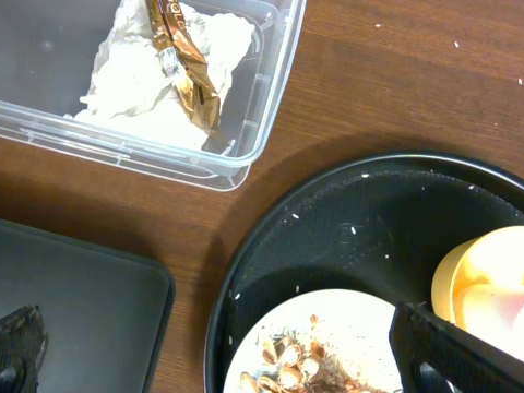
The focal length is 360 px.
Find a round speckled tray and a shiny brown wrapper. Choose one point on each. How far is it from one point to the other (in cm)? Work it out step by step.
Round speckled tray: at (359, 233), depth ≈ 31.9 cm
Shiny brown wrapper: at (182, 60), depth ≈ 29.7 cm
Gap across the image ≈ 21.5 cm
Depth gap = 31.9 - 29.7 = 2.2 cm
Total distance = √(gap across the image² + depth gap²) = √(21.5² + 2.2²) = 21.6 cm
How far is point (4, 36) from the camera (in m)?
0.338
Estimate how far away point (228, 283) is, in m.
0.301
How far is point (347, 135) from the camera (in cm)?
33.5
